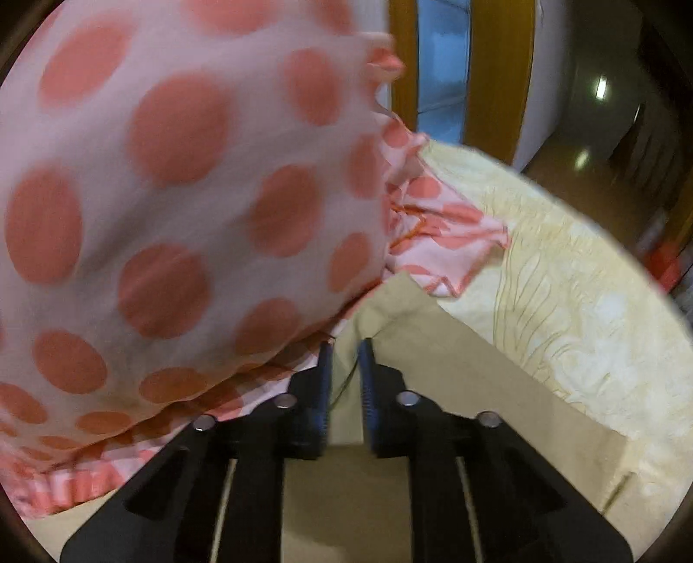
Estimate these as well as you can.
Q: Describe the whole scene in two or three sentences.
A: A dark two-fingered gripper reaches over beige fabric, next to a pale cushion with coral polka dots and a ruffled edge. A cream surface with a leafy pattern lies to the right. In the blurry background there is a wooden frame and a darker area with bright spots of light.
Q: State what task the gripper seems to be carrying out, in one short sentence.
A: The gripper seems to be picking up or arranging a piece of beige fabric.
Q: What's the depth to the surface at (528, 379)? I need it in cm. Number only.
A: 9.5
Q: How much further from the lens than the surface at (345, 349) is the surface at (415, 187)? I need it in cm. Number only.
A: 4.7
Q: Please estimate how far the polka-dot pillow seen at (173, 195) lies from the surface at (528, 379). I need it in cm. Number only.
A: 14.7
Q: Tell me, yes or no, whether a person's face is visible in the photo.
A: No, no face is visible.
Q: How far is the polka-dot pillow seen at (173, 195) from where the picture was taken? I need it in cm. Number only.
A: 5.3
